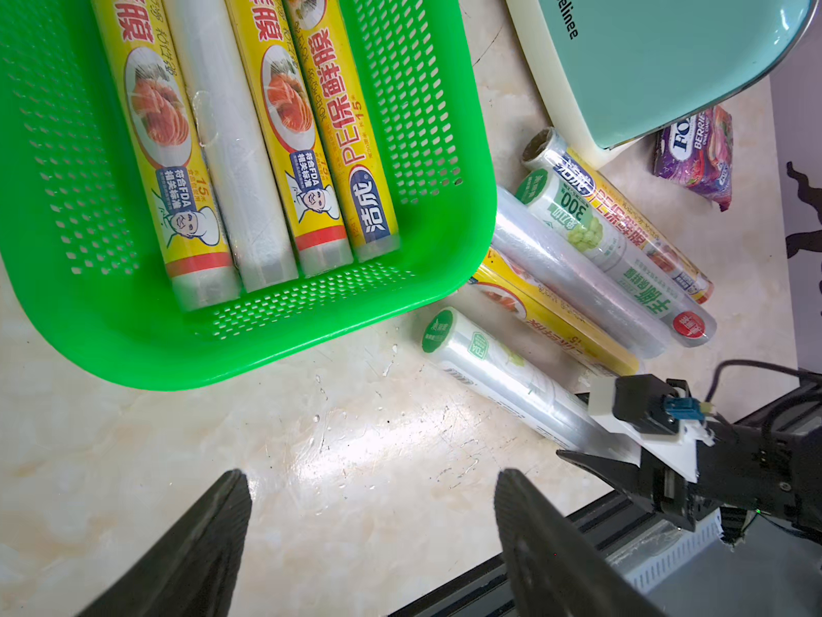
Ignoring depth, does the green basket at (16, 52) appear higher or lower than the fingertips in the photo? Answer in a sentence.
The green basket at (16, 52) is higher in the photo.

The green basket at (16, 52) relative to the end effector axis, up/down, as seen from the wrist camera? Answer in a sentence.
Viewed through the wrist-mounted camera, the green basket is displaced vertically from the gripper's boresight by 11.1 centimetres up.

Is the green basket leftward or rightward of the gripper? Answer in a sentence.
In the photo, the green basket is found to the left of the gripper.

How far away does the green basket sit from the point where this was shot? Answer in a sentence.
Relative to the camera, the green basket sits at a depth of 16.1 centimetres.

